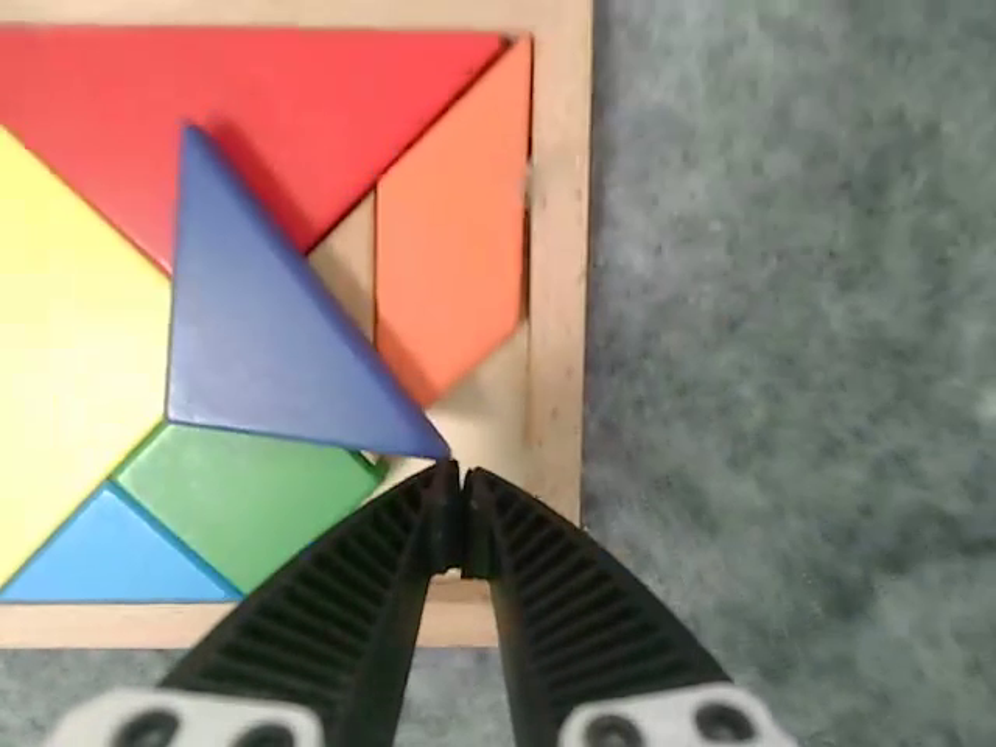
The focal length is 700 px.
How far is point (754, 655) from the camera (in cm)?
15.0
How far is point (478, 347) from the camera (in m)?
0.127
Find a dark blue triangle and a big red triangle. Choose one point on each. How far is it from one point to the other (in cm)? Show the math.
Dark blue triangle: at (271, 358), depth ~ 12.0 cm
Big red triangle: at (313, 109), depth ~ 11.9 cm
Difference across the image ~ 4.2 cm
Depth difference = 12.0 - 11.9 = 0.1 cm
Total distance = sqrt(difference across the image**2 + depth difference**2) = sqrt(4.2**2 + 0.1**2) = 4.2 cm
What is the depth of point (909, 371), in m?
0.139
